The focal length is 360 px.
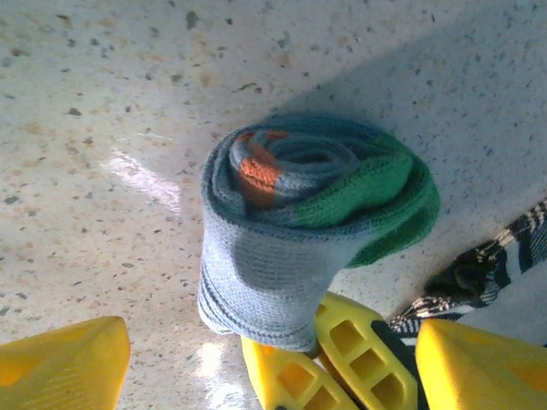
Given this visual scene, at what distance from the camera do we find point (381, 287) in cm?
23.3

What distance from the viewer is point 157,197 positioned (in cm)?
12.4

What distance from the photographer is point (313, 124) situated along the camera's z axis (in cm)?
12.4

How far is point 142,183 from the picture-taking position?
11.8 cm

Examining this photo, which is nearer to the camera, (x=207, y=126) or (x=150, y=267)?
(x=207, y=126)

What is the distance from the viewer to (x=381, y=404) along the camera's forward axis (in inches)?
4.92

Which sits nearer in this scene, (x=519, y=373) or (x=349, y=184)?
(x=519, y=373)

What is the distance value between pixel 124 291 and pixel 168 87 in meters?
0.090

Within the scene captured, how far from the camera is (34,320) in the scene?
0.460 feet

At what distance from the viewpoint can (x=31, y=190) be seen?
10.6cm

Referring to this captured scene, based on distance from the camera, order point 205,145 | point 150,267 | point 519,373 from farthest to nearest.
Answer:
1. point 150,267
2. point 205,145
3. point 519,373

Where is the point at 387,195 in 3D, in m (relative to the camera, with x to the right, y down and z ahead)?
(0.034, -0.003, 0.110)

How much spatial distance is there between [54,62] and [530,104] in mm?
190

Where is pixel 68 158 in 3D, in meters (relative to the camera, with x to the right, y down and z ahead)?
(-0.060, -0.014, 0.104)

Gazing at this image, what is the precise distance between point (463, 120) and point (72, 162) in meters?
0.153

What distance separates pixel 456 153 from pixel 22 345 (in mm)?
177

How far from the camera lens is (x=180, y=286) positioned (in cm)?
15.9

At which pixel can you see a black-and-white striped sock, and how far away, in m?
(503, 252), 0.238 m
